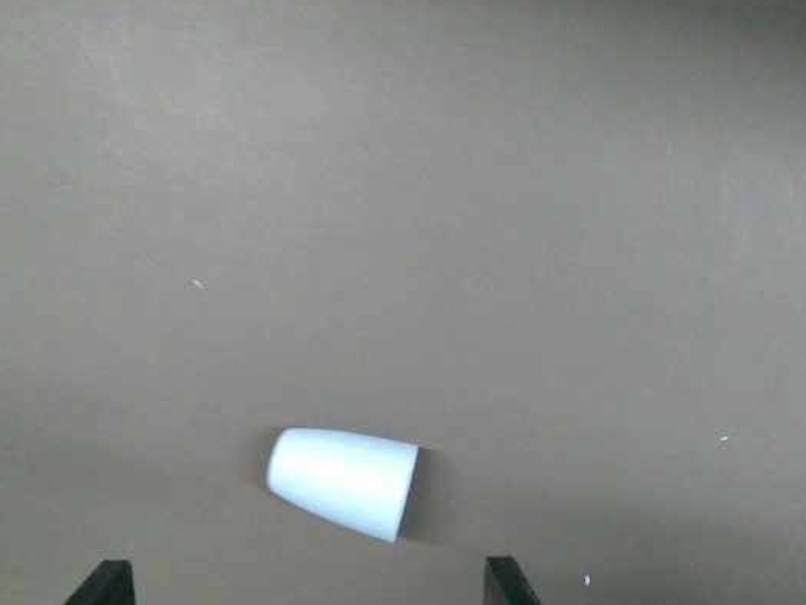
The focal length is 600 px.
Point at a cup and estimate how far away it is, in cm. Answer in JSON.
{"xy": [345, 482], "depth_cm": 44.3}
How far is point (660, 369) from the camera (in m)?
0.47
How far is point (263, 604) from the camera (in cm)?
53.7
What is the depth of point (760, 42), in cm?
43.0
